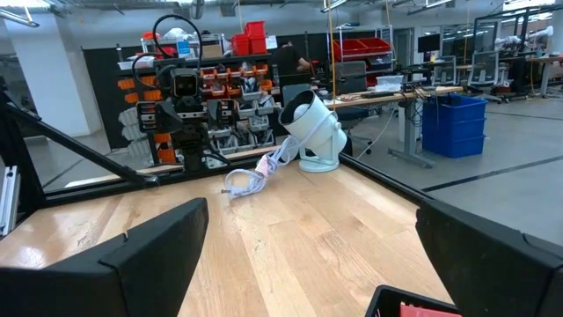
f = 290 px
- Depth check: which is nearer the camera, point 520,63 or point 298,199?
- Point 298,199
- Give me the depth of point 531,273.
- 6 cm
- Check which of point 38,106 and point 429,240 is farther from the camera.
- Point 38,106
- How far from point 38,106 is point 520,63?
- 761 cm
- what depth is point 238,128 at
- 231 cm
